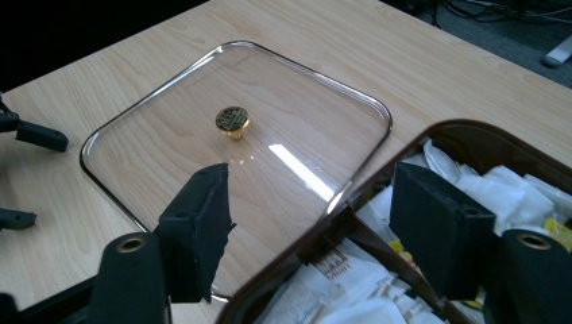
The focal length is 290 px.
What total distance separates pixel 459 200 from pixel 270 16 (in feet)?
1.383

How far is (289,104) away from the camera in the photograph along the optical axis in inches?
12.84

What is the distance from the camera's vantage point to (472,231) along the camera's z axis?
0.067 m

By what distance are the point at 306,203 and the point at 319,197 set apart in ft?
0.040

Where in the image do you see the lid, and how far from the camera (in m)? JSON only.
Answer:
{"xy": [203, 135], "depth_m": 0.307}

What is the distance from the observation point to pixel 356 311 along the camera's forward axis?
171 millimetres

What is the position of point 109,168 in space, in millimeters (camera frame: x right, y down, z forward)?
(-175, 6, 290)

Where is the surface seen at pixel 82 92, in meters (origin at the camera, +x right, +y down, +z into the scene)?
(-0.248, -0.085, 0.357)

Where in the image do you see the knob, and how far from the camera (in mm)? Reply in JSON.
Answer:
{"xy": [232, 120], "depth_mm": 279}

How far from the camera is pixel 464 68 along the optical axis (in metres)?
0.348

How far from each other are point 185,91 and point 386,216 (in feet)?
0.877

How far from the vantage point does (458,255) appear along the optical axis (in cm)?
7.0

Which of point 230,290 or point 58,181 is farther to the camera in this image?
point 58,181

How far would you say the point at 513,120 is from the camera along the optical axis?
30.1 centimetres

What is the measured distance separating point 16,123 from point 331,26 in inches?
14.80

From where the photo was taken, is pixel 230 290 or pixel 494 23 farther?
pixel 494 23

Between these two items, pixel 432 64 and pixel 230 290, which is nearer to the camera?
pixel 230 290

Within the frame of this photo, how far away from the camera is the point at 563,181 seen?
0.198 metres

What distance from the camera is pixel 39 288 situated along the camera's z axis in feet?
0.754
